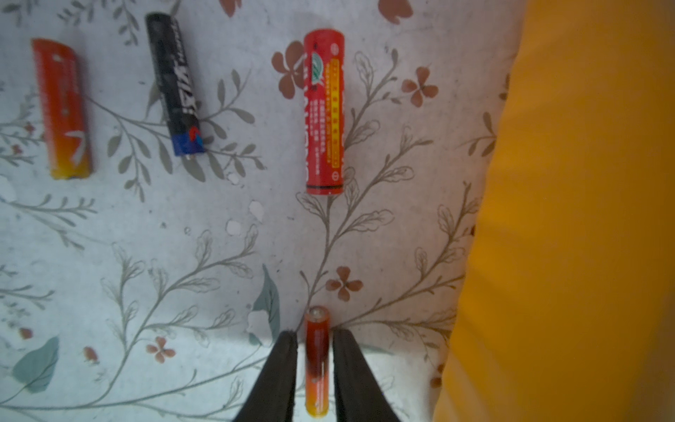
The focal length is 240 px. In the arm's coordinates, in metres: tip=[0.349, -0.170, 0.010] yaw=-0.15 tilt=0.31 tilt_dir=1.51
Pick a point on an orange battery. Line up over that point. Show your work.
Orange battery: pixel (55, 56)
Where the gripper would land: (322, 331)
Offset right in the image ≈ -0.090 m
Offset up in the image ≈ 0.101 m
Image right, in the arm's axes = (cos(yaw), sin(yaw)) = (cos(-0.15), sin(-0.15)) = (0.989, -0.149)
Image up, in the arm's axes = (-sin(yaw), cos(yaw)) = (0.149, 0.989)
Move = offset right · image right + offset up · image up = -0.090 · (0.989, -0.149) + 0.101 · (0.149, 0.989) = (-0.074, 0.113) m
Goal = tip + move = (0.349, -0.170) + (-0.074, 0.113) = (0.275, -0.057) m
Distance to move = √((-0.074)² + 0.113²) = 0.135 m
Already lined up (within 0.02 m)? 0.135 ≥ 0.02, so no
